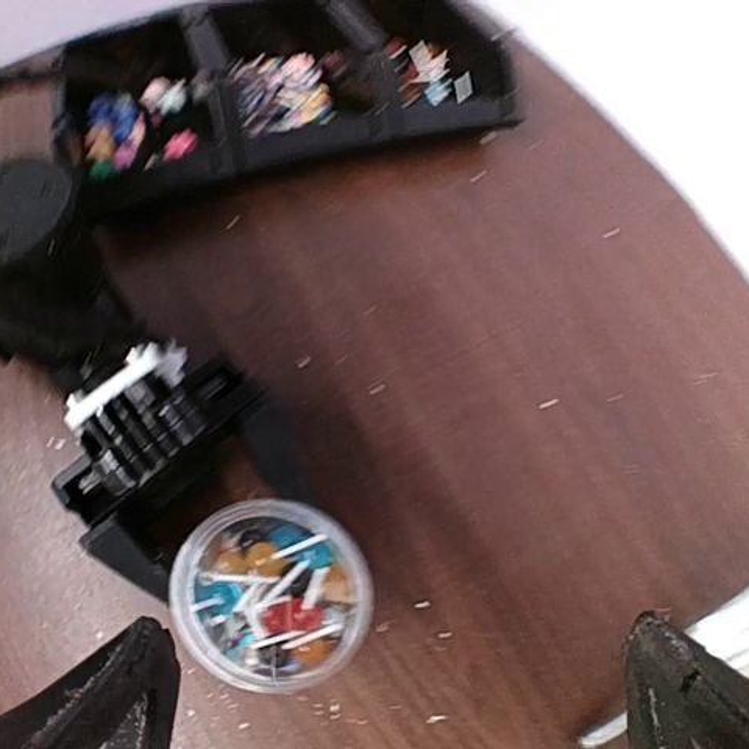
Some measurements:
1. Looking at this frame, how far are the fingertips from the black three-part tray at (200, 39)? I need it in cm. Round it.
42 centimetres.
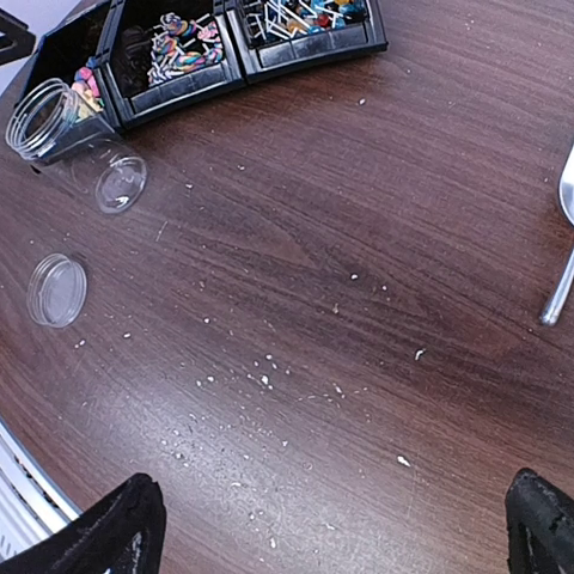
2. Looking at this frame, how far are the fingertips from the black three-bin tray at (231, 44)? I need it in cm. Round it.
32 centimetres.
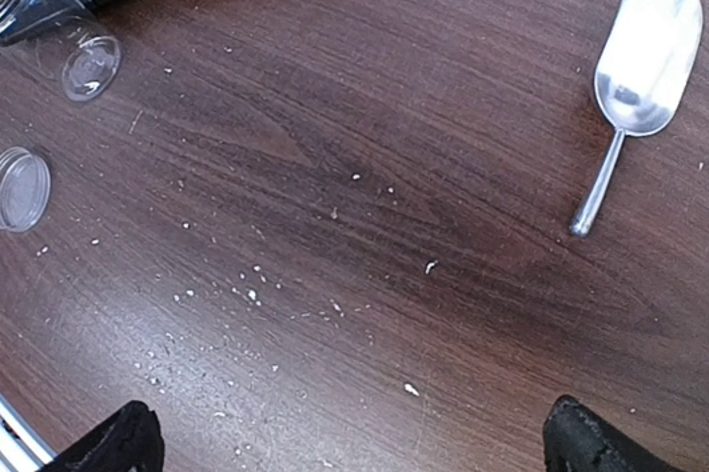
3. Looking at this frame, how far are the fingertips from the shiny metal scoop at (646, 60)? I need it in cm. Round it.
25 centimetres.
